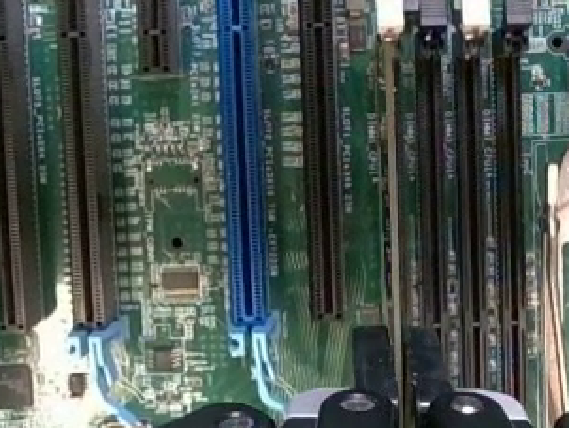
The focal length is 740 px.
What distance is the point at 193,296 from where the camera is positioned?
7.94 inches

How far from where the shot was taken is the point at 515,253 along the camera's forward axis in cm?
19.2

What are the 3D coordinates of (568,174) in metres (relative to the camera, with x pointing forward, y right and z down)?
(0.189, 0.074, -0.010)

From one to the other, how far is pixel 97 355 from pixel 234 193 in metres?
0.052

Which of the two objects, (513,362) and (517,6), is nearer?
(517,6)

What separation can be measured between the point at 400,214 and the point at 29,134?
0.098 meters

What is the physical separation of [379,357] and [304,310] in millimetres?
64

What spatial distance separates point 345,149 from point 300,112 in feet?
0.050

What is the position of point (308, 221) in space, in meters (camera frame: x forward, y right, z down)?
(0.191, 0.006, 0.002)

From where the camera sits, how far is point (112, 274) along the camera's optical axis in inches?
7.80

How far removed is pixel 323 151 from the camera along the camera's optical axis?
18.8cm

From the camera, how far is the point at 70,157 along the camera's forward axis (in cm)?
18.8

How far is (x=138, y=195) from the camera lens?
19.9cm

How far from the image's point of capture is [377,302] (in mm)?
198

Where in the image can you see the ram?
(390,187)

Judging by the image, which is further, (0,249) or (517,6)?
(0,249)

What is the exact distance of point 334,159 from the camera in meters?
0.188
